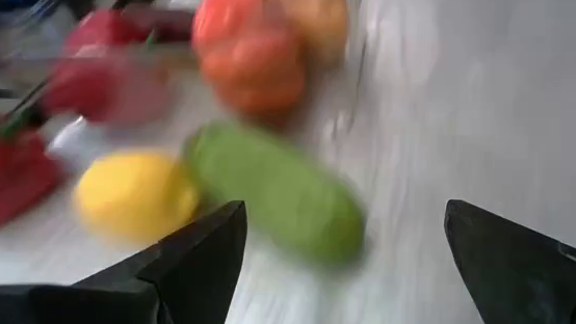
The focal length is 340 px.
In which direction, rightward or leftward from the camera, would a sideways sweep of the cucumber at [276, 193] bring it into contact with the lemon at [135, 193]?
leftward
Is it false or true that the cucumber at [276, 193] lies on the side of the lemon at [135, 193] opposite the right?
false
